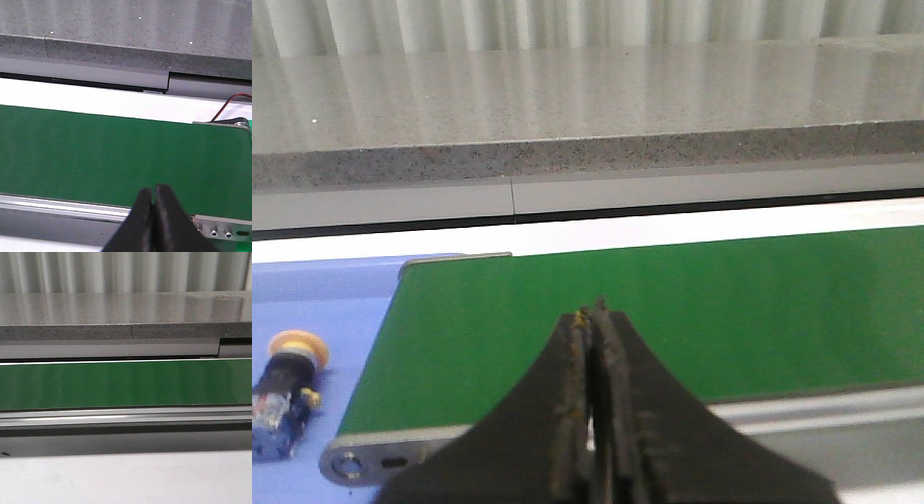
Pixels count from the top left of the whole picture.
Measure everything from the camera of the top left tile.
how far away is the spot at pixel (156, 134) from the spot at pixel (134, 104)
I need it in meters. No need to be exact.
I get 0.18 m.
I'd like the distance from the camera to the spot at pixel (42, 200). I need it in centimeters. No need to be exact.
31 cm or so.
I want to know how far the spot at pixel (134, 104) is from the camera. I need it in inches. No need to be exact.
Roughly 22 in.
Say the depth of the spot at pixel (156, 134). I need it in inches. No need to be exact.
It's roughly 15 in from the lens.
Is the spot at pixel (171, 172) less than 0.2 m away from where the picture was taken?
no
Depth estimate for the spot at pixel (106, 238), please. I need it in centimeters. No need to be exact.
33 cm, roughly.
